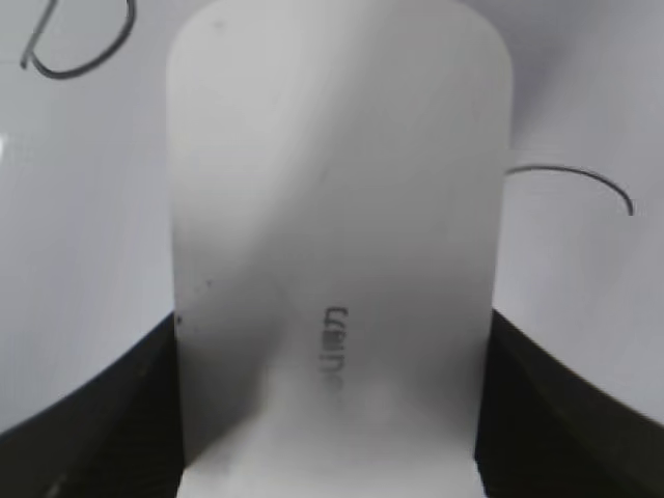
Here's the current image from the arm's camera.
What's the camera depth reading for the eraser located at <332, 206> (centimetres)?
Around 9.7 cm
The eraser located at <332, 206> from the point at <621, 470>, distance (centimetres)?
Around 6.0 cm
What's the depth to the point at <621, 470> (centimetres)?
Around 5.9 cm
Next: the point at <448, 413> or the point at <56, 390>, which is closer to the camera?
The point at <448, 413>
how far apart the point at <336, 136> and the point at <162, 84>
(Unit: centimetres)
Around 13.5 cm
Range to the point at <162, 84> (centimetres)?
Around 20.4 cm
Compute the depth of the point at <336, 136> in camera coordinates. (Unit: centimetres)
Around 9.5 cm
Distance of the point at <399, 343> from the lens (centimetres)?
Around 10.1 cm
